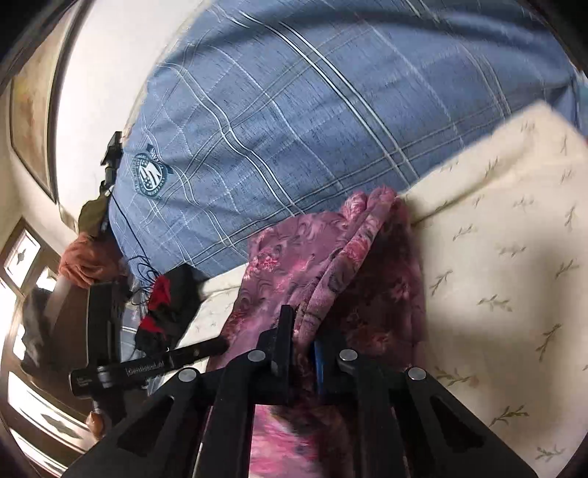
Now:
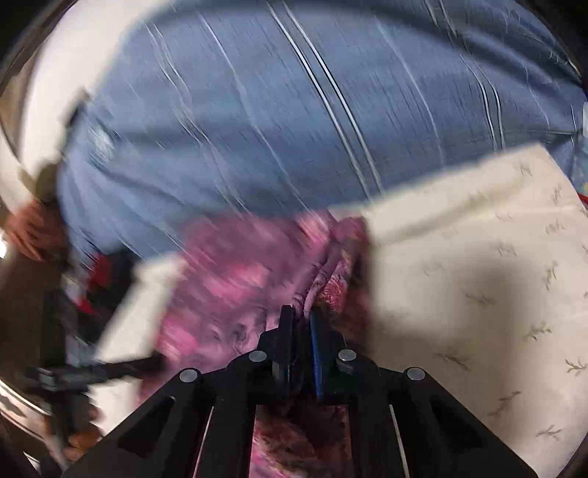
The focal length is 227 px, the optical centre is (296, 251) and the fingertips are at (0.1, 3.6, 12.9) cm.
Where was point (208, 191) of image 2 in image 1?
[262, 200]
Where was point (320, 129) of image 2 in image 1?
[350, 128]
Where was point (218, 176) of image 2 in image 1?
[269, 185]
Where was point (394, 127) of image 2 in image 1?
[411, 115]
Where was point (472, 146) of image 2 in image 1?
[481, 117]
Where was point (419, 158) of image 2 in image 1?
[438, 137]
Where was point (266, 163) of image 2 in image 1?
[310, 166]
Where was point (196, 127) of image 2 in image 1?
[239, 144]
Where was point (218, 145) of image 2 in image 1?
[264, 157]
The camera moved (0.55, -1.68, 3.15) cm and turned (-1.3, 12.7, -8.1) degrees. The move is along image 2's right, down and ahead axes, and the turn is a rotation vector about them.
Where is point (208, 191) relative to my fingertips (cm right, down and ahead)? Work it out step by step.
Match in image 1: (262, 200)
Lens distortion: small
With the camera's turn undone = (262, 200) rotated by (1.3, -12.7, 8.1) degrees = (216, 183)
Shift in x = 216 - 208 = 8 px, too small to triangulate
Estimated depth ≈ 27.9 cm
Right of the camera ≈ -11.8 cm
Down from the camera ≈ -7.9 cm
From the fingertips = (right, down, depth) - fingertips = (-11.8, -7.9, 27.9) - (0.1, 3.6, 12.9) = (-11.9, -11.5, 15.0) cm
Between the fingers? no
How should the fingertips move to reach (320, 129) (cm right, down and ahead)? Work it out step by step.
Match in image 1: (350, 128)
Lens distortion: too large to triangulate
Estimated depth ≈ 20.3 cm
Right of the camera ≈ 2.3 cm
Down from the camera ≈ -12.2 cm
From the fingertips = (right, down, depth) - fingertips = (2.3, -12.2, 20.3) - (0.1, 3.6, 12.9) = (2.2, -15.8, 7.4) cm
Between the fingers? no
